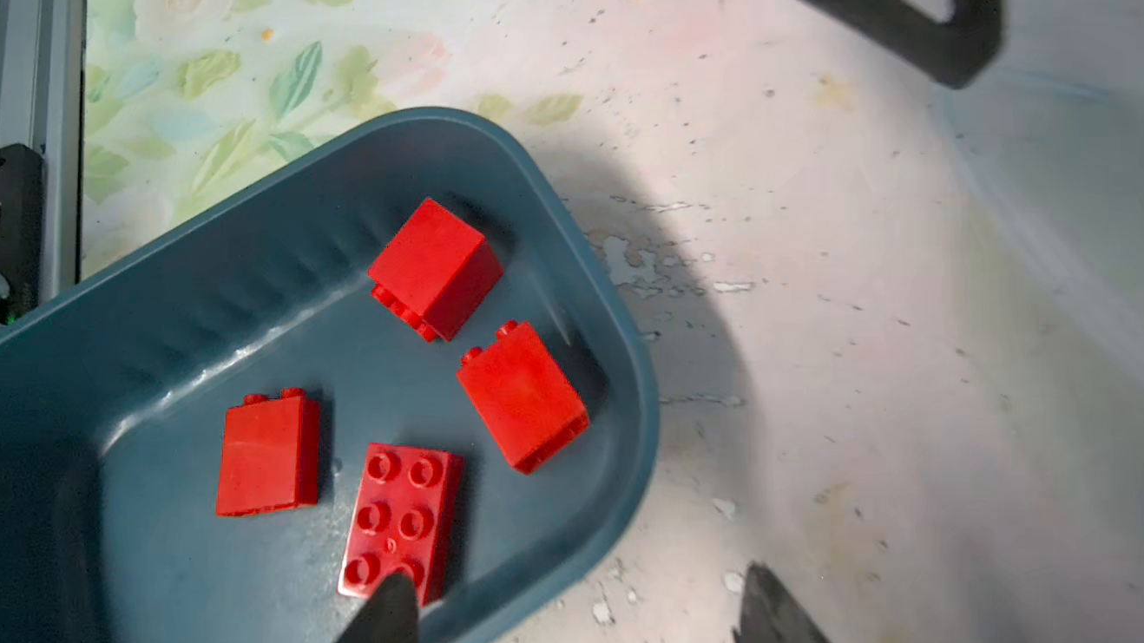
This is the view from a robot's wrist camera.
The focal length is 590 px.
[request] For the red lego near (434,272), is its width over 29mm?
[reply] Yes.
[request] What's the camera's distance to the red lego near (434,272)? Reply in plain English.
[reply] Maybe 227mm.
